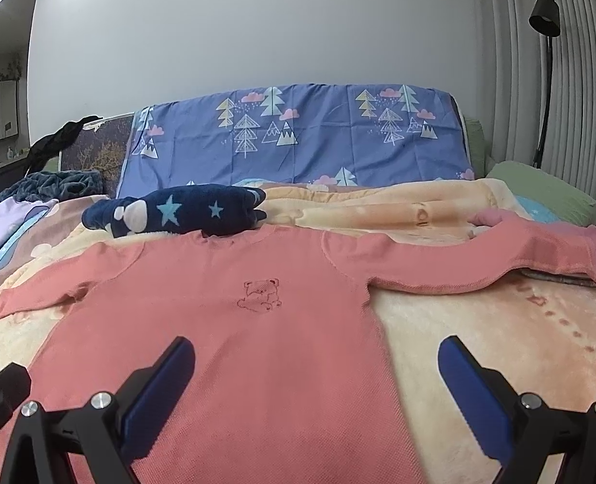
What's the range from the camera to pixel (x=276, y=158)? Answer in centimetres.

The depth is 112.7 centimetres.

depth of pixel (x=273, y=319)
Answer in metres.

The depth is 0.297 metres.

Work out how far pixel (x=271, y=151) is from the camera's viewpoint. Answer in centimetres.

Approximately 113.0 centimetres.

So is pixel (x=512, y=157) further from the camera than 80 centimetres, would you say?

Yes

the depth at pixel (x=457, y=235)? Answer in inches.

Around 22.9 inches.

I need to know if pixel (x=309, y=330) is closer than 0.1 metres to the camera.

No

